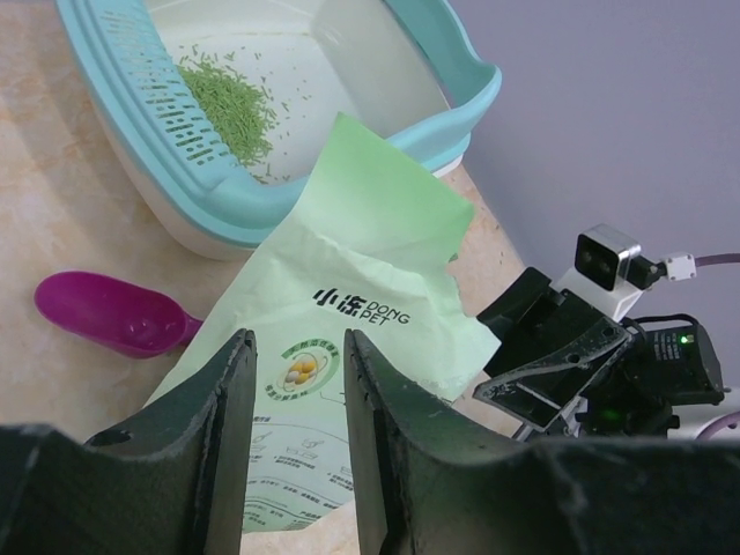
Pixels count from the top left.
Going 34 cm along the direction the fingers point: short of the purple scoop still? No.
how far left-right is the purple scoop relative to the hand Left: 15.6 cm.
